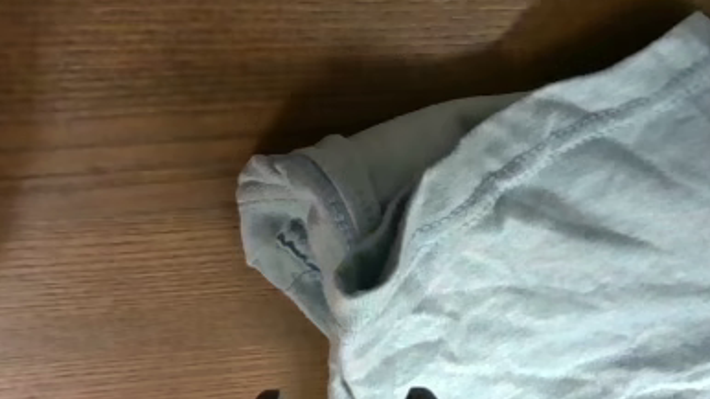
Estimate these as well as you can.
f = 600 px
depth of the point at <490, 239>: 6.8 inches
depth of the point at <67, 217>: 6.6 inches
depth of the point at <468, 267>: 6.9 inches
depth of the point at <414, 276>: 6.6 inches
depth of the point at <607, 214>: 7.1 inches
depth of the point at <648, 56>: 6.6 inches
